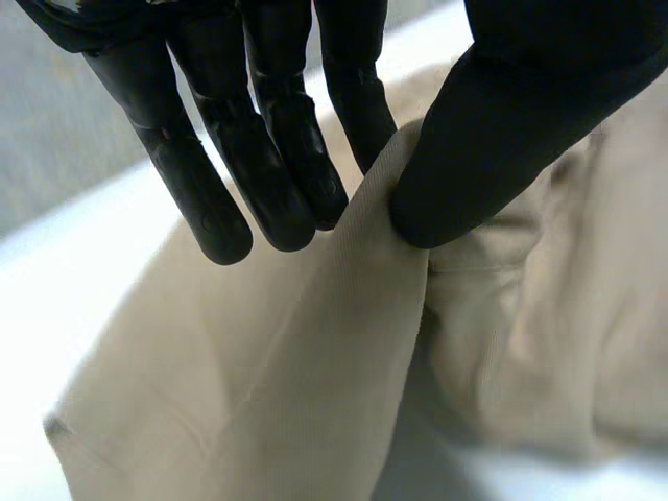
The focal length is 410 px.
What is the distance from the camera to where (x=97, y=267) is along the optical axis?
1.335 ft

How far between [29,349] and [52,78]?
414 millimetres

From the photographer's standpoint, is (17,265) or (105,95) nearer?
(17,265)

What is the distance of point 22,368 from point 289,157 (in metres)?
0.32

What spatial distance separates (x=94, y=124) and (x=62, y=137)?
0.05 meters

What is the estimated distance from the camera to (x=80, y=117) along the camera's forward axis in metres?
0.59

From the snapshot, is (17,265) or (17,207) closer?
(17,265)

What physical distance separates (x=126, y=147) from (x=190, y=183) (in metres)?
0.60

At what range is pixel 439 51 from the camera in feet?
1.93

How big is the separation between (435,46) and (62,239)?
574 mm

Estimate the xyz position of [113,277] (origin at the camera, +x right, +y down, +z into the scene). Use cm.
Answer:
(-20.8, 2.2, 38.3)

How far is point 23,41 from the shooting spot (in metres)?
0.53

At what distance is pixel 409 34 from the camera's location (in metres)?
0.73

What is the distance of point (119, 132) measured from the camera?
61.9cm

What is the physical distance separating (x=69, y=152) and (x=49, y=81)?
0.320ft

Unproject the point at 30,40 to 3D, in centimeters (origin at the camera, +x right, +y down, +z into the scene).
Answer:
(-39.9, -28.1, 53.4)

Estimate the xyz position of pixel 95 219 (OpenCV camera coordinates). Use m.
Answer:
(-0.295, -0.042, 0.501)

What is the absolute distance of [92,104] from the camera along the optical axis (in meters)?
0.59

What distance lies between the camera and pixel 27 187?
0.60m

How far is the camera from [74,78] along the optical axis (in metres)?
0.57

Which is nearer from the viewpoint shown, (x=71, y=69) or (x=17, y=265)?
(x=17, y=265)
